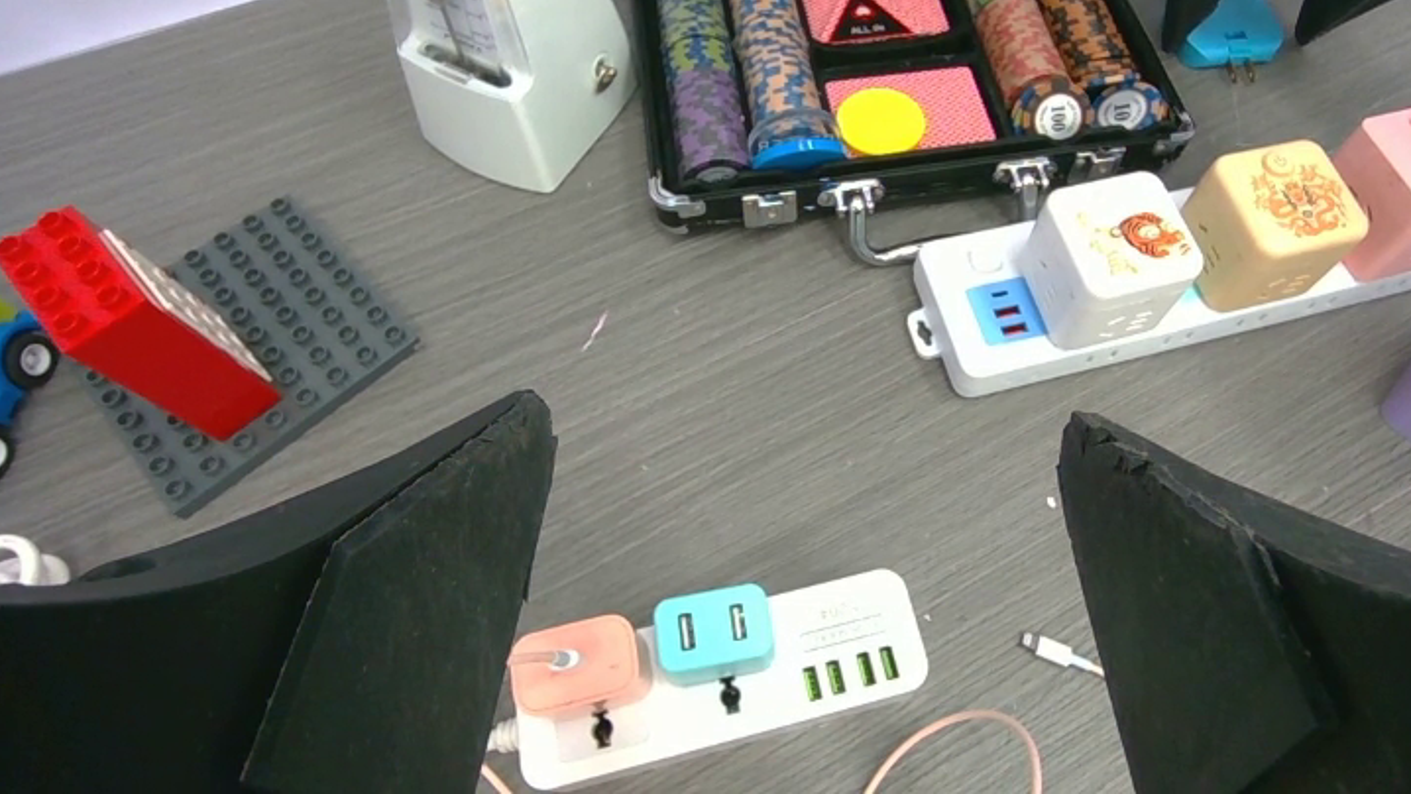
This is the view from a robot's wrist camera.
If the long white power strip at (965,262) gets towed away from the middle of the image, which side goes last, left or right?
Options: left | right
left
Measured horizontally, which side edge of the photo is a longer distance from the long white power strip: left or right?
Options: left | right
left
